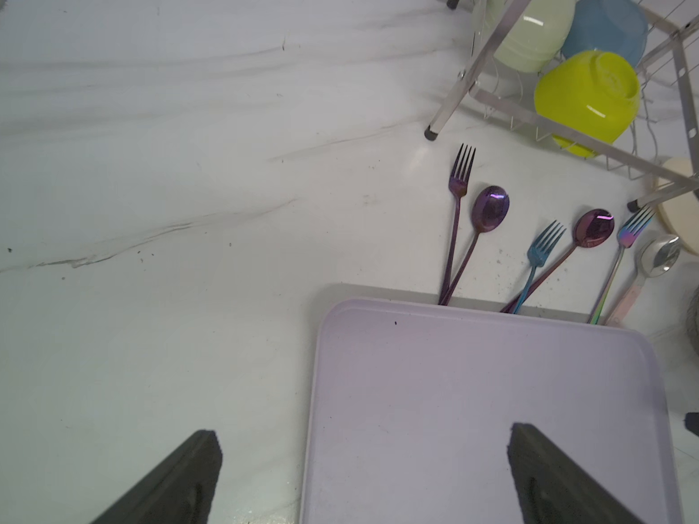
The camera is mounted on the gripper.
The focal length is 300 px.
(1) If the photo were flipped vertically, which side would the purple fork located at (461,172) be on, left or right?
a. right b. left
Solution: a. right
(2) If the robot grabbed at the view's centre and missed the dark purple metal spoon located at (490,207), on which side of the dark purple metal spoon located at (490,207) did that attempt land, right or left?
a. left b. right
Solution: a. left
